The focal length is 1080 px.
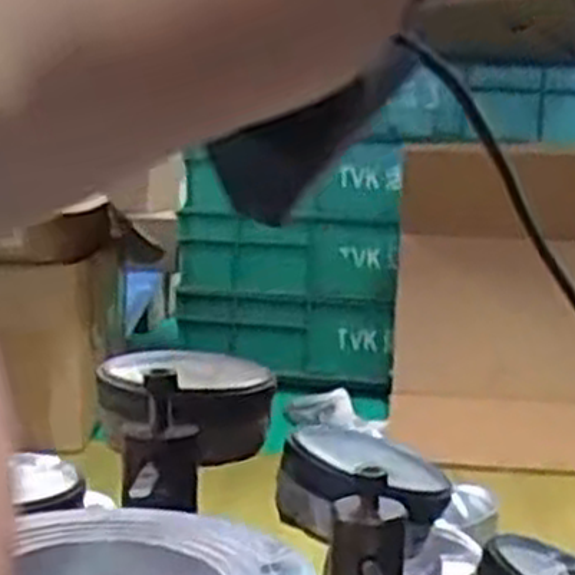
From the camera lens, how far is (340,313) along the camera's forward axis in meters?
1.20

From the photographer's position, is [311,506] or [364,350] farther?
[364,350]

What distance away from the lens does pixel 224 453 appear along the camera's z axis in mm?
314

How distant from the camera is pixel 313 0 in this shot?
8.08 inches

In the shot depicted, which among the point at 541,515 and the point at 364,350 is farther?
the point at 364,350

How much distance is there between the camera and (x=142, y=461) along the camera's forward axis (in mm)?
286

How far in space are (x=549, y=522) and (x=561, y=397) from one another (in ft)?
0.93

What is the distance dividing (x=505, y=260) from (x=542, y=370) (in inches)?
5.21

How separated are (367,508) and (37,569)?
0.10m

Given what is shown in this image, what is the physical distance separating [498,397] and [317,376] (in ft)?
0.68

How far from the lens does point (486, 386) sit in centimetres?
120.4

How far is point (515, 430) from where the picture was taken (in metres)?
1.19

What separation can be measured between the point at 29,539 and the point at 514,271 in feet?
3.45

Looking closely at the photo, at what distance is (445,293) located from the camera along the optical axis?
120.1 centimetres

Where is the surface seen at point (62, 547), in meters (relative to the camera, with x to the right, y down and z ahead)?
(-0.048, 0.055, 0.226)

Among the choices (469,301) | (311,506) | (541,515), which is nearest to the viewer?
(311,506)

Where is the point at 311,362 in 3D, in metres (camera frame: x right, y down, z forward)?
(0.028, 0.085, 1.221)

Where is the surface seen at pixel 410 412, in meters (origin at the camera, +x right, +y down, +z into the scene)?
(0.135, 0.137, 1.167)

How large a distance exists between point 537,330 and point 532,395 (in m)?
0.08

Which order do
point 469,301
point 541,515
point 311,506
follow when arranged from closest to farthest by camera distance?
point 311,506 < point 541,515 < point 469,301

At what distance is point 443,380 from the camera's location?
119.9cm

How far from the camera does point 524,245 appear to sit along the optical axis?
1.23m
